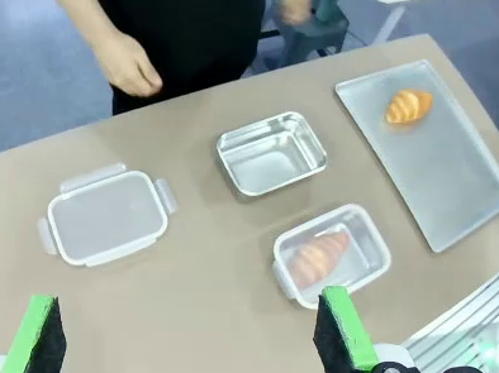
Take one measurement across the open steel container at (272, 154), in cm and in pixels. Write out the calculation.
Physical span: about 12.6 cm
Opposite edges: (260, 122), (284, 186)
Apparent span = sqrt((284 - 260)^2 + (186 - 122)^2) = 68 px
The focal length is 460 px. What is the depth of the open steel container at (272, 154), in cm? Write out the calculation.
Distance = focal length * physical span / apparent span = 460 * 12.6 / 68 = 85.2 cm
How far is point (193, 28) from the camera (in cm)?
82.0
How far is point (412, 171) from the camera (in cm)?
87.4
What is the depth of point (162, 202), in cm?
78.9
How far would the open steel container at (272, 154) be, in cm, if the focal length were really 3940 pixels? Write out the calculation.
Distance = focal length * physical span / apparent span = 3940 * 12.6 / 68 = 730.1 cm
